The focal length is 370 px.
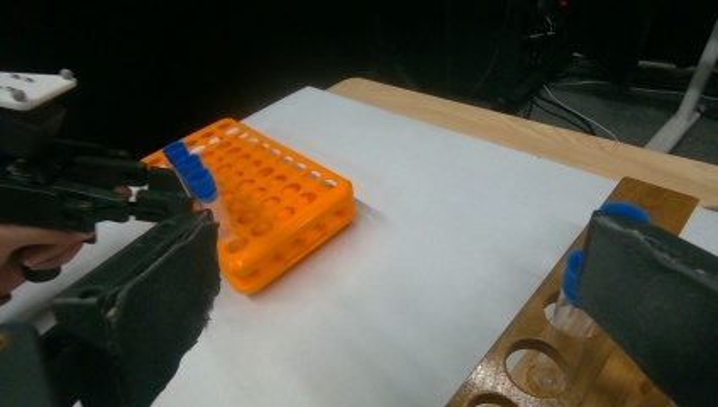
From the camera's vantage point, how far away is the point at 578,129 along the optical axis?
149.7 cm

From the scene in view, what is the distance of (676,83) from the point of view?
159.9 centimetres

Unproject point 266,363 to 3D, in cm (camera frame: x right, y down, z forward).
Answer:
(-6.3, 11.1, 25.3)

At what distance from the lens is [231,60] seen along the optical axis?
108.9 centimetres

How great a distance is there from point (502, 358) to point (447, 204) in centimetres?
20.9

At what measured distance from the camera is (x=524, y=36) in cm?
151.8

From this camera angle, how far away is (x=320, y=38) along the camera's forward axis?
1.384m

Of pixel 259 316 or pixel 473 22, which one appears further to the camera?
pixel 473 22

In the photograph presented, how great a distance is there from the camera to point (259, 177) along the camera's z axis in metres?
0.347

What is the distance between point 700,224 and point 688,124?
1.431m

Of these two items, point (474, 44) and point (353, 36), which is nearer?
point (474, 44)

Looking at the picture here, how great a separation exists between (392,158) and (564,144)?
0.198 meters

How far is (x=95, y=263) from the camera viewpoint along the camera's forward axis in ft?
1.190

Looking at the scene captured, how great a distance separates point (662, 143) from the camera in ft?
4.184

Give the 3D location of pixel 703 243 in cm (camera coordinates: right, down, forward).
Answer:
(25.1, 2.9, 26.6)

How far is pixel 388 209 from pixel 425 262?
2.94 inches

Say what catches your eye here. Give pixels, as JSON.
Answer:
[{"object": "capped tube", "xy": [576, 289]}]

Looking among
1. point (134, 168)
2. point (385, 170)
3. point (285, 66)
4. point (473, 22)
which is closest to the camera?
point (134, 168)
